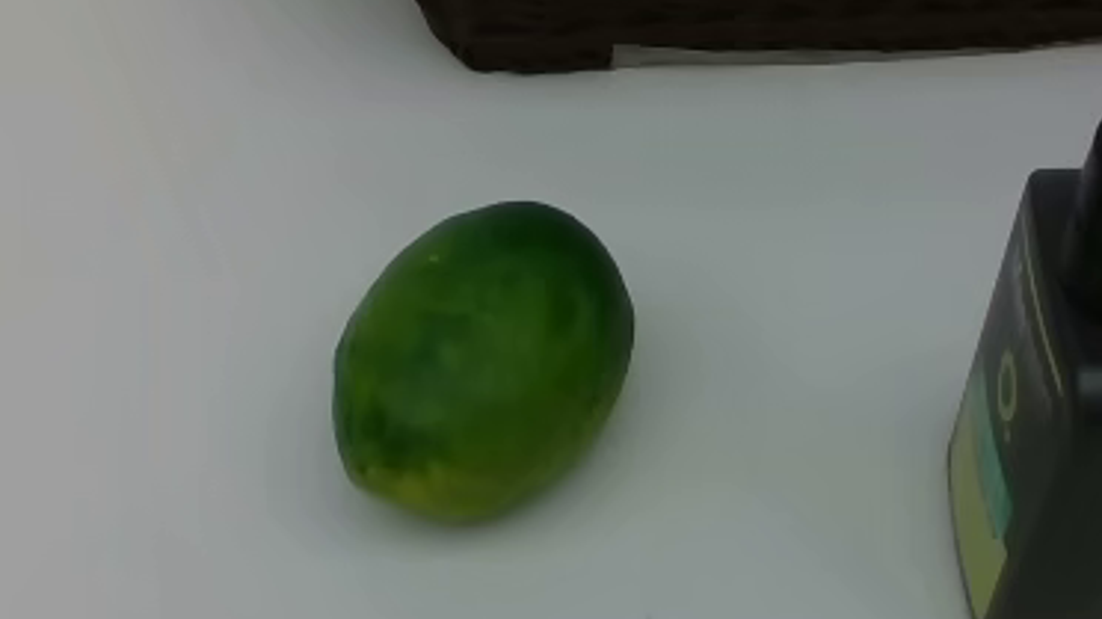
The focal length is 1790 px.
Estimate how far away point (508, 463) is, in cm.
40.1
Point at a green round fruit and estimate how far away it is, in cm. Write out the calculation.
Pixel: (484, 353)
Edge pixels: (393, 498), (577, 222)
Apparent span = sqrt((577 - 393)**2 + (498 - 222)**2) = 332 px
Physical span ~ 8.0 cm
Depth = focal length * physical span / apparent span = 1790 * 8.0 / 332 = 43.1 cm
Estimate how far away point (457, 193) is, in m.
0.506
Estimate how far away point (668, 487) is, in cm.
45.3
